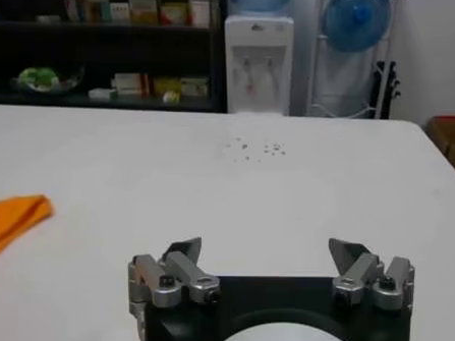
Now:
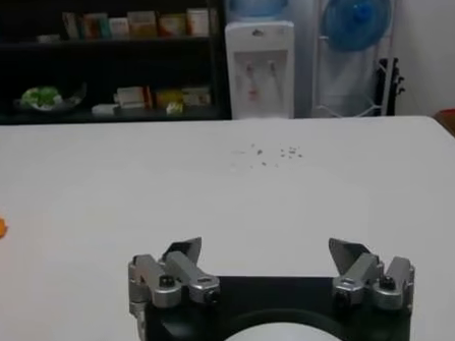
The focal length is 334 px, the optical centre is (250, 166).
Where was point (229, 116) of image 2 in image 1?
[225, 109]
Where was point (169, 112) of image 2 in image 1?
[165, 101]
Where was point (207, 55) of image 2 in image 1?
[206, 46]
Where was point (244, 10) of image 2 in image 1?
[246, 4]
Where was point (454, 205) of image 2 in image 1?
[423, 209]
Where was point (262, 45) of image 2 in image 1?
[260, 40]
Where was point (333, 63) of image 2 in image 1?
[331, 63]
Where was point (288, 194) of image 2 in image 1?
[267, 189]
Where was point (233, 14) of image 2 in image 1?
[234, 7]
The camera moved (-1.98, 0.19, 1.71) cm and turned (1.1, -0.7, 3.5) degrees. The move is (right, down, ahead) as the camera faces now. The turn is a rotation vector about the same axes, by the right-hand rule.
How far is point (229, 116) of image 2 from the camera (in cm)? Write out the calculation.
Match in image 1: (225, 109)
Lens distortion: small
With the camera's turn undone = (225, 109) rotated by (-1.1, 0.7, -3.5) degrees = (226, 117)
Parallax in x = 226 - 229 = -3 px, too small to triangulate
Estimated depth ~ 183.9 cm
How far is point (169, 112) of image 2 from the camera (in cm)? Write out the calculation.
Match in image 1: (165, 101)
Lens distortion: small
With the camera's turn undone = (165, 101) rotated by (-1.1, 0.7, -3.5) degrees = (166, 113)
Parallax in x = 166 - 169 = -3 px, too small to triangulate
Estimated depth ~ 174.7 cm
